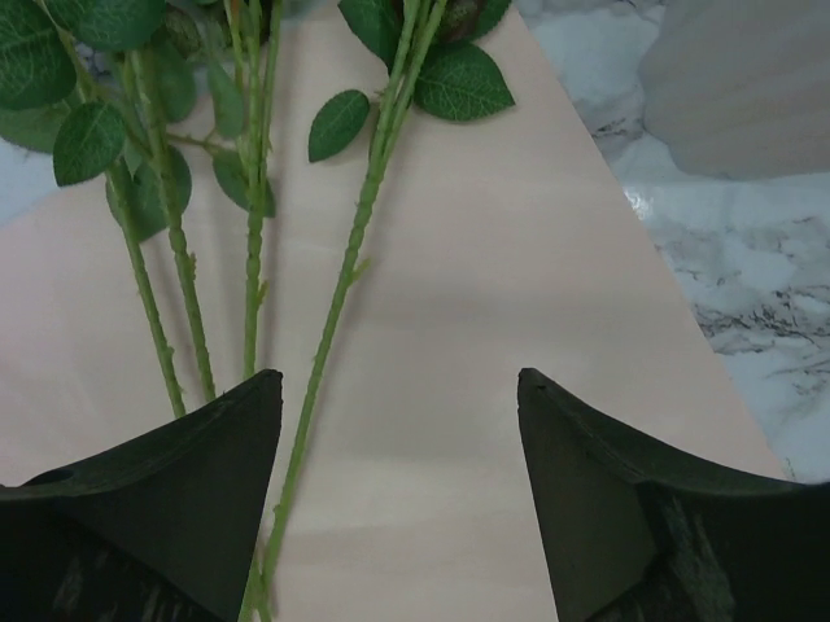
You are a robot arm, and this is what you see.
Which way does the leafy green stem seen at 139,61 travel if it's shoved inward, toward the photo's middle, right or left?

right

If the gripper needs to reach the leafy green stem seen at 139,61, does it go right or left from the camera's viewpoint?

left

